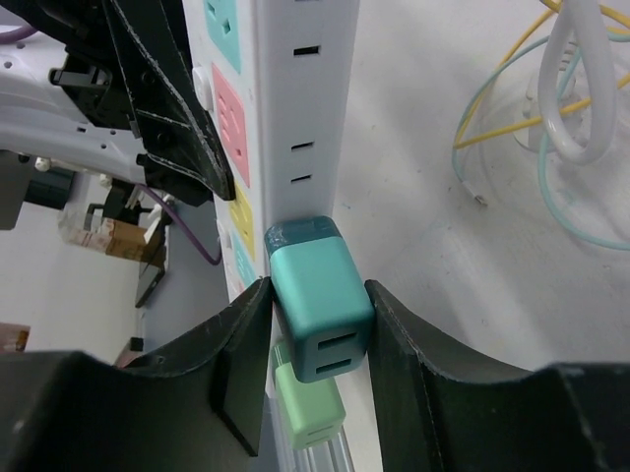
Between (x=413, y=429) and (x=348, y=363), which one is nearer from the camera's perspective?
(x=413, y=429)

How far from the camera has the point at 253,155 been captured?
0.393 feet

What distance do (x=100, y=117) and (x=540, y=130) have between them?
0.325 metres

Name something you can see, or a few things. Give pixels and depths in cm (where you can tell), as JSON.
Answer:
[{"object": "light green cube plug", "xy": [310, 411], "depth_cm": 17.7}, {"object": "thick white cable", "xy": [598, 87]}, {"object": "small teal cube plug", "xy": [317, 310], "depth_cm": 11.9}]

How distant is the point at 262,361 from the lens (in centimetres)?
11.6

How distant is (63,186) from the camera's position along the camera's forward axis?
8.438 ft

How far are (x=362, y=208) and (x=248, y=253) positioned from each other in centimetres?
20.1

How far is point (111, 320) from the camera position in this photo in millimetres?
2319

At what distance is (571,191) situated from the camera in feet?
0.706

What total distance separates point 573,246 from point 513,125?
92mm

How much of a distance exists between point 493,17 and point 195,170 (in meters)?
0.255

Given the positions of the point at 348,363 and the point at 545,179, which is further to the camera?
the point at 545,179

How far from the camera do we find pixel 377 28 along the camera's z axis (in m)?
0.409

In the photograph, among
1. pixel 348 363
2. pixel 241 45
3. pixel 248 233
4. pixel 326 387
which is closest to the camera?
pixel 241 45

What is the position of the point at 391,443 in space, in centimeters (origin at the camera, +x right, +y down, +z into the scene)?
(1.7, 4.9, 9.3)

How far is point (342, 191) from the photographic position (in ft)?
1.275

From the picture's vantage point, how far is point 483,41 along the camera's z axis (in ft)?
0.953

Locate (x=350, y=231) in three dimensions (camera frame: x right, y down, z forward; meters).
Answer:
(0.026, -0.010, 0.363)
